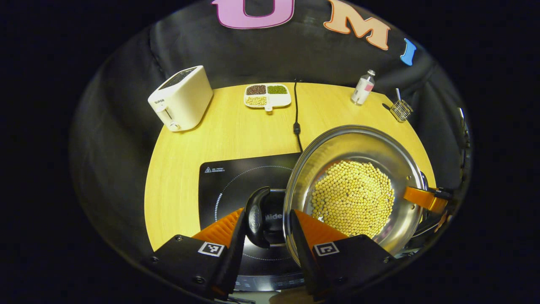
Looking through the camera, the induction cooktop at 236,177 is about 9 inches away.
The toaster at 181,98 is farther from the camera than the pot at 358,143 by 2 inches.
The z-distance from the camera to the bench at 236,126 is 14 inches.
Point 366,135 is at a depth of 7 inches.
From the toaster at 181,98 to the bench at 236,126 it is 7 inches.
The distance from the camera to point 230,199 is 8 inches.
